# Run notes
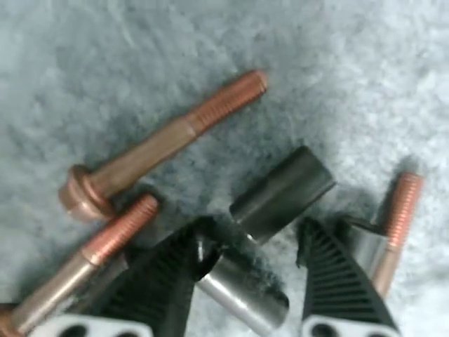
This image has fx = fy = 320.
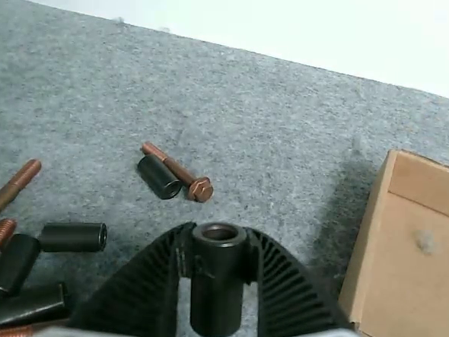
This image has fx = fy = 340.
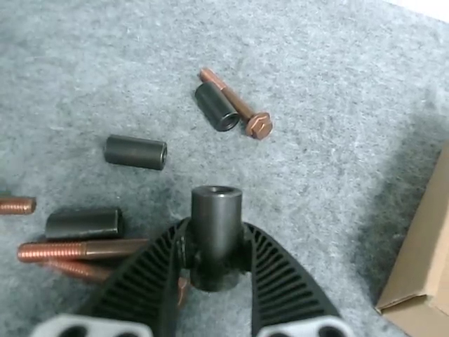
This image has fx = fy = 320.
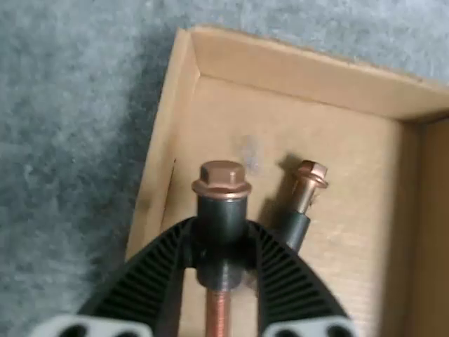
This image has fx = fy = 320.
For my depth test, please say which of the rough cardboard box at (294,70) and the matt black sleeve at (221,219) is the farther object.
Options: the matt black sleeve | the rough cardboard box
the rough cardboard box
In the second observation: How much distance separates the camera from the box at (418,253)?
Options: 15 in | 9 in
9 in
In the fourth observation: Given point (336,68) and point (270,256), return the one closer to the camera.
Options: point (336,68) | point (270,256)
point (270,256)
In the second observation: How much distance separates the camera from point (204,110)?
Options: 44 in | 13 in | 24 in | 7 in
13 in
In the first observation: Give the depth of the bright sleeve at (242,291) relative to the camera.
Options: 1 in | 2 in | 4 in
4 in
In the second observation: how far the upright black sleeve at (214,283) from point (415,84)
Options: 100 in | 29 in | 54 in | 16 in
16 in
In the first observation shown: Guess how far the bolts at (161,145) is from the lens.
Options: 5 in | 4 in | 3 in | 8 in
4 in
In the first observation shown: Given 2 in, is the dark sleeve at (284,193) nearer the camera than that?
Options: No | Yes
No
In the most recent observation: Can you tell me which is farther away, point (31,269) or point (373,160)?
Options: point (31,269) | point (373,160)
point (373,160)
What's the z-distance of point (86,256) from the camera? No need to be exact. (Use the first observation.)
4 in
